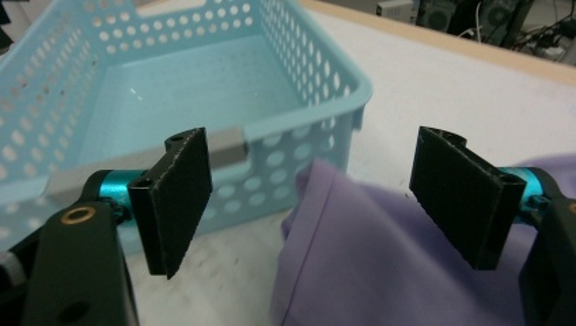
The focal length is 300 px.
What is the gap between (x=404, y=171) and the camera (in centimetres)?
21.0

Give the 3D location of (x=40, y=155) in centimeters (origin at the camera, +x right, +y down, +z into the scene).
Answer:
(-18.5, -0.5, 21.8)

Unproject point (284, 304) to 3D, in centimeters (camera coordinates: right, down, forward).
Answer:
(-0.2, 7.3, 15.2)

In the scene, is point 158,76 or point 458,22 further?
point 458,22

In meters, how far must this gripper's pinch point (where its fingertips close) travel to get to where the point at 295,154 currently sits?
0.042

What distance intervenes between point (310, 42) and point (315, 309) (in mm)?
165

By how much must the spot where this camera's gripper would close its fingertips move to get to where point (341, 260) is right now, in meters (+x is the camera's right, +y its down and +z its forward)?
(0.020, 0.045, 0.044)

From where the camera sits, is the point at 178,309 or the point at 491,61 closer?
the point at 178,309

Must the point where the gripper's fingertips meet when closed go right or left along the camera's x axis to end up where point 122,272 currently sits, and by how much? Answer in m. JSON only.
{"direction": "left", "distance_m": 0.038}

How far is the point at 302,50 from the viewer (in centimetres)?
22.7

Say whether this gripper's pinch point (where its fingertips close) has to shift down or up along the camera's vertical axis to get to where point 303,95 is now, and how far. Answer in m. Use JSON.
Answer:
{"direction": "up", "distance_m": 0.064}

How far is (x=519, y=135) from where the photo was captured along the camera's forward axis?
0.224 m

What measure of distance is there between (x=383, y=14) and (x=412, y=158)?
1854mm

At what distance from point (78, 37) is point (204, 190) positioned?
0.312 meters

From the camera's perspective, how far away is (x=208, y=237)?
187 millimetres

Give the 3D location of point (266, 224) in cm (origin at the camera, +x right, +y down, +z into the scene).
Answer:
(-1.3, 4.0, 18.9)

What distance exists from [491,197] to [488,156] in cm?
16.7

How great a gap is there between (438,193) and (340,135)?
2.59 inches

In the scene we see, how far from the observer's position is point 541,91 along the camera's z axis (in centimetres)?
25.7

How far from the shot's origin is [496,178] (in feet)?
0.241

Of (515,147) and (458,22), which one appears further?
(458,22)

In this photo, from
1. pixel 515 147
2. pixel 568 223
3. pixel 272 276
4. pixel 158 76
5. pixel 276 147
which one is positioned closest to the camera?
pixel 568 223

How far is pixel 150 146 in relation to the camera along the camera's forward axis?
9.97 inches

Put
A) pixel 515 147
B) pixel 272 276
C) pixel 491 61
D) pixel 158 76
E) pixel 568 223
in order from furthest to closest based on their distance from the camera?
pixel 158 76 → pixel 491 61 → pixel 515 147 → pixel 272 276 → pixel 568 223

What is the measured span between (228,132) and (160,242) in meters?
0.065

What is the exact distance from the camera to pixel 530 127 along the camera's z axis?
0.229m

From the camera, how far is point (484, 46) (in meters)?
0.331
